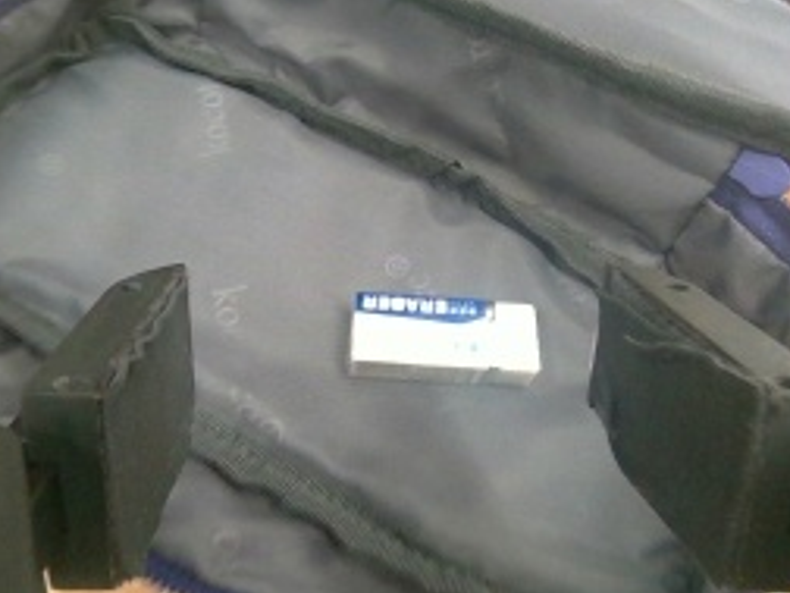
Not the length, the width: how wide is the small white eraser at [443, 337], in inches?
approximately 0.7 inches
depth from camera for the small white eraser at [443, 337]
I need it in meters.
approximately 0.157 meters
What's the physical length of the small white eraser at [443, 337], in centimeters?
approximately 4.4 centimeters
